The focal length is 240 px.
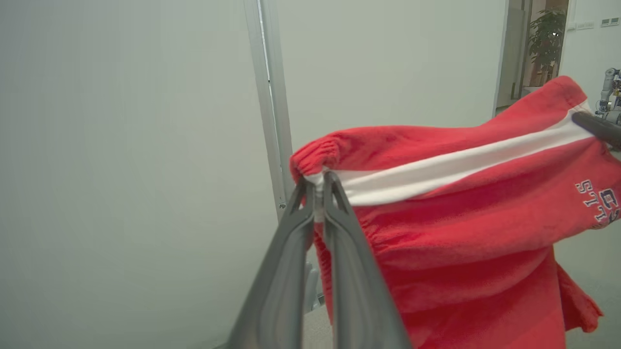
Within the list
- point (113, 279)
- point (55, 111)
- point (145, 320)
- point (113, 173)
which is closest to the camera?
point (55, 111)

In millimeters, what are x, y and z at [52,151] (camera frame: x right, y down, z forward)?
(-486, -26, 418)

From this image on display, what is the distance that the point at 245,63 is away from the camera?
1.691 ft

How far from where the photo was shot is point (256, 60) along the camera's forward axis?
523mm

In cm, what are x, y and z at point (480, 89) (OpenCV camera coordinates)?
(64.0, -28.7, 87.1)

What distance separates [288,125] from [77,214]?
497mm

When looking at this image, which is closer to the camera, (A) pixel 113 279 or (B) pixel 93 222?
(B) pixel 93 222

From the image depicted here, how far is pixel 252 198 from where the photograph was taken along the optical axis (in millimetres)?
618

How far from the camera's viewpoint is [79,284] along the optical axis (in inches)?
20.01

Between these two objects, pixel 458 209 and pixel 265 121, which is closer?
pixel 458 209

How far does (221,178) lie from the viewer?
570 mm

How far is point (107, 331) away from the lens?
1.837 ft

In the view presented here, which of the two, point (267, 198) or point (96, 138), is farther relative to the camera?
point (267, 198)

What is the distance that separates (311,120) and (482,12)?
0.716m

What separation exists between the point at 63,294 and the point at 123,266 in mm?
141

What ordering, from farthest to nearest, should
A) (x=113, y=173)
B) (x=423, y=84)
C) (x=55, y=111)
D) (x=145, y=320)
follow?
(x=423, y=84) → (x=145, y=320) → (x=113, y=173) → (x=55, y=111)

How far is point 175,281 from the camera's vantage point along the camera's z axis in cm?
60.0

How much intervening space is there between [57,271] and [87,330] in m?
0.182

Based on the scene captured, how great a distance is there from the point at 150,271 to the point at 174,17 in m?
0.573

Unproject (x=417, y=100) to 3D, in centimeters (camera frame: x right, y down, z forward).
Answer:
(34.6, -21.3, 75.7)

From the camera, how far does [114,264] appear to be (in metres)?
0.528

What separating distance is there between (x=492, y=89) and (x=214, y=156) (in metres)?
1.030

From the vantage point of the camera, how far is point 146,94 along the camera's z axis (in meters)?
0.454
